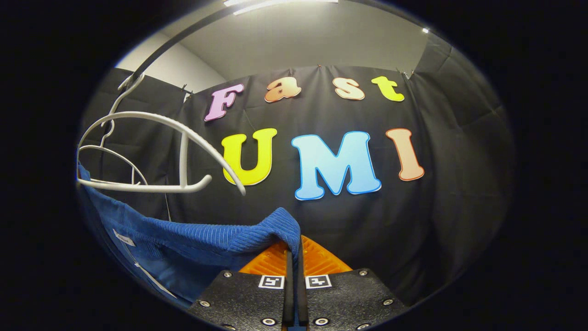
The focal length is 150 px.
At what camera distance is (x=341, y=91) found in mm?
727

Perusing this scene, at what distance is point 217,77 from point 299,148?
2.50 m

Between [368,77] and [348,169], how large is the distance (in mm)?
787

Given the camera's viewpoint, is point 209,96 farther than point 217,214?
Yes

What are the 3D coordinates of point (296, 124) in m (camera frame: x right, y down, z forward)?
(0.006, -0.246, 0.694)

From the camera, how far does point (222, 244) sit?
113 mm

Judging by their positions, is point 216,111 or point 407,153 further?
point 216,111

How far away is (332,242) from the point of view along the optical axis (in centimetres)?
51.9

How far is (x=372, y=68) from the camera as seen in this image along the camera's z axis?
75.8cm

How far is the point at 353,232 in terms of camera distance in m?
0.52

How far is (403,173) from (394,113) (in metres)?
0.38

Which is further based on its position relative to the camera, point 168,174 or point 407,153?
point 168,174

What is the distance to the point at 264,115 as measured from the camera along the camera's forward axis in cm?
74.3

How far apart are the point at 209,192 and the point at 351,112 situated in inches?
34.20

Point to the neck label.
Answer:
(122,237)

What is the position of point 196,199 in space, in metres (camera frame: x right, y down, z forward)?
(-0.546, 0.190, 0.669)

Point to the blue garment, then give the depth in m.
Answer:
[184, 238], 0.114 m

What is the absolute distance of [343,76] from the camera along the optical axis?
77.5 cm

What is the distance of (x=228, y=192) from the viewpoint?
0.65 metres
